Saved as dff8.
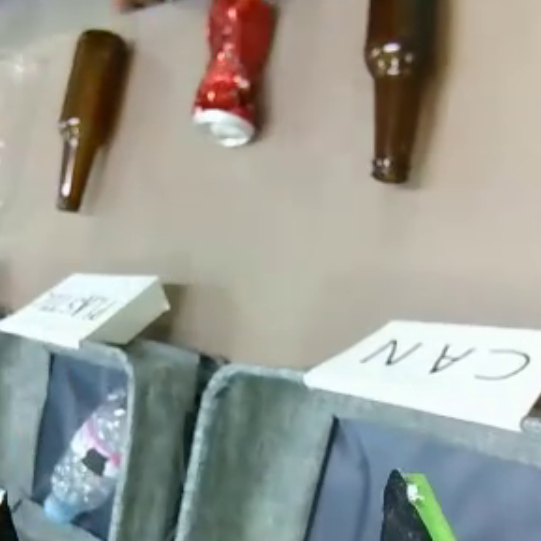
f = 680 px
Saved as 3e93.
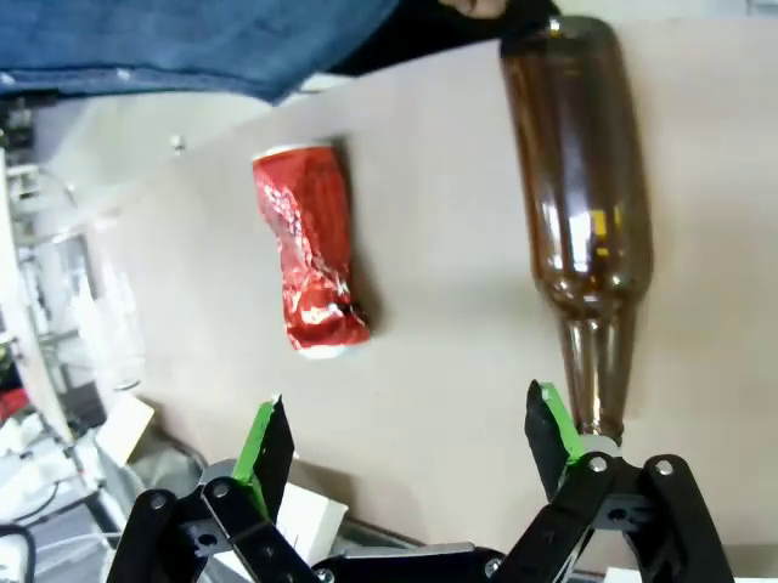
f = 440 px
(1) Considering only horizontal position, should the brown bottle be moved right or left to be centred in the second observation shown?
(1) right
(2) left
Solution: 2
